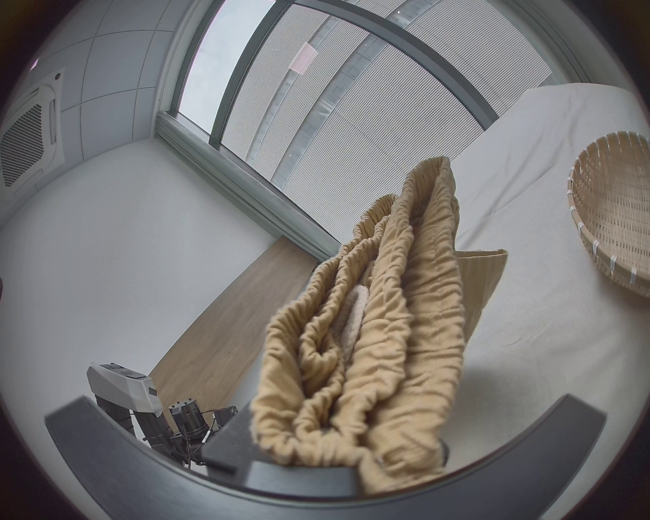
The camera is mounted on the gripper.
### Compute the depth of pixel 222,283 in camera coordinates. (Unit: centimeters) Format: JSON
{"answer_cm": 105.8}

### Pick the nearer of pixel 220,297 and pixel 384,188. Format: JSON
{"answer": "pixel 220,297"}

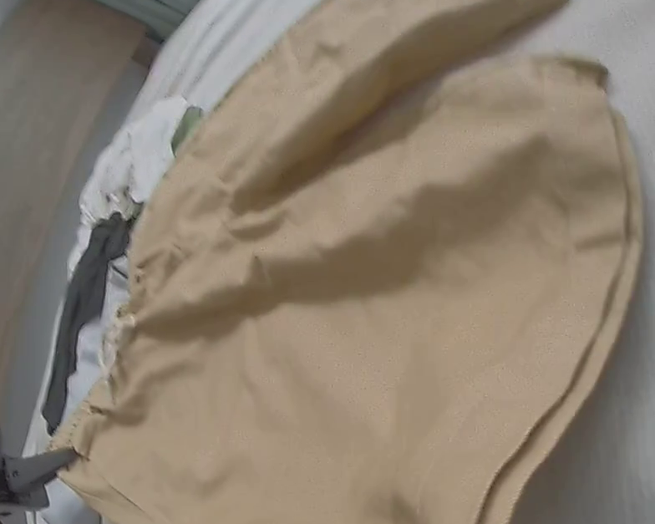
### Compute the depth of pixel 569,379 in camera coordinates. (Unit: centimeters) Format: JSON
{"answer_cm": 9.5}

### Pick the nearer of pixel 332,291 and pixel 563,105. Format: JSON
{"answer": "pixel 563,105"}

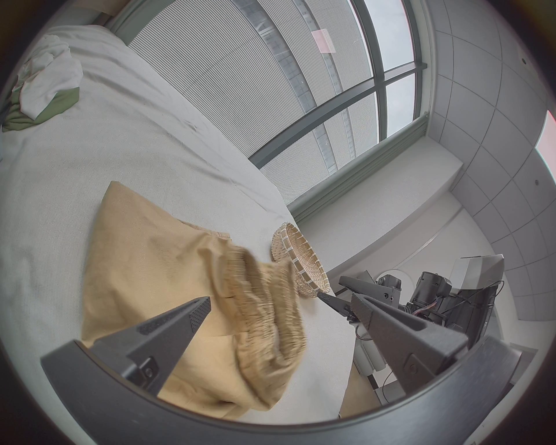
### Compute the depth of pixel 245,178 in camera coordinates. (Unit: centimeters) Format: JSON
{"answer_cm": 70.8}

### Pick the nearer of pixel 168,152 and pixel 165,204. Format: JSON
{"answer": "pixel 165,204"}

